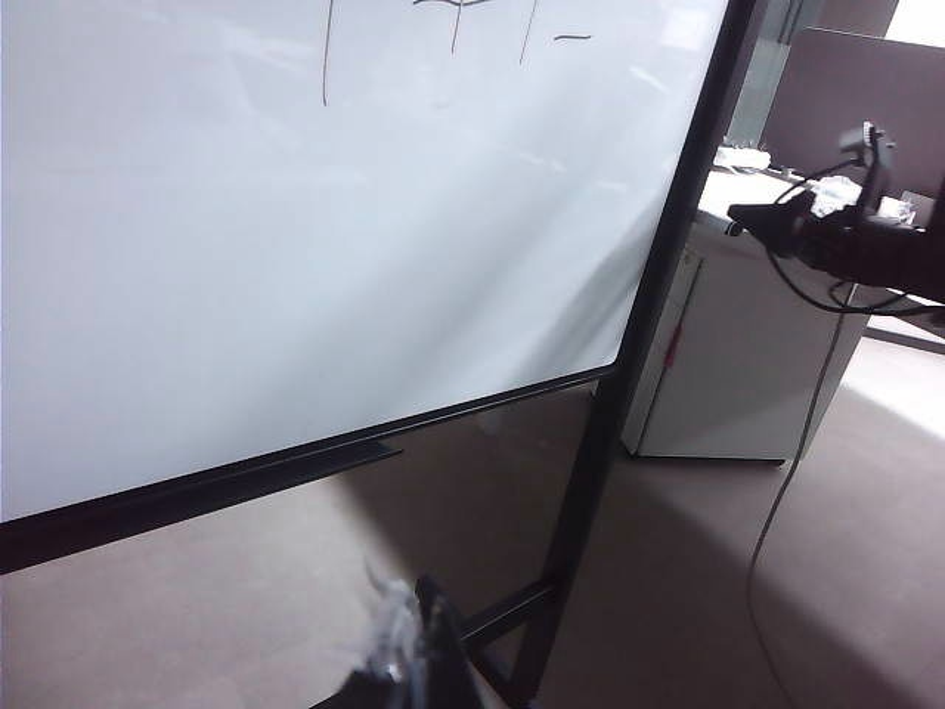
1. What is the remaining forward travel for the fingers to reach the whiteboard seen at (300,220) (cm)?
Roughly 33.9 cm ahead of the tips.
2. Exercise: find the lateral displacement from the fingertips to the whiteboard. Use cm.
10.8 cm left.
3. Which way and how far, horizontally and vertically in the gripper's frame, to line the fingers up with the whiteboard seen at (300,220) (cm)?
Move the gripper 10.8 cm left and 4.9 cm down.
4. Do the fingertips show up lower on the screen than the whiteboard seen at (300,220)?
Yes.
